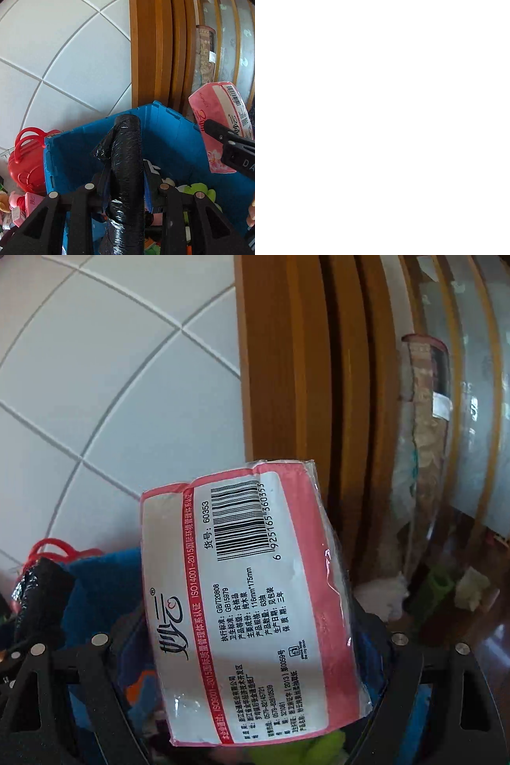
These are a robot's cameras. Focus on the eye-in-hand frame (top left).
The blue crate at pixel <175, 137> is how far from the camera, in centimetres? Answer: The blue crate at pixel <175, 137> sits about 37.6 centimetres away.
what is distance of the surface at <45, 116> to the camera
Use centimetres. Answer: 47.0 centimetres, roughly.
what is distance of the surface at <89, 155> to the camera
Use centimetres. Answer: That's 37.3 centimetres.
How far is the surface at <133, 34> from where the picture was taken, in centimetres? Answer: About 42.6 centimetres.
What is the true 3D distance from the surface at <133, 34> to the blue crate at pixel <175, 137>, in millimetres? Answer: I'd say 475 millimetres.
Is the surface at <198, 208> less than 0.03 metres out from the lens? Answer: no
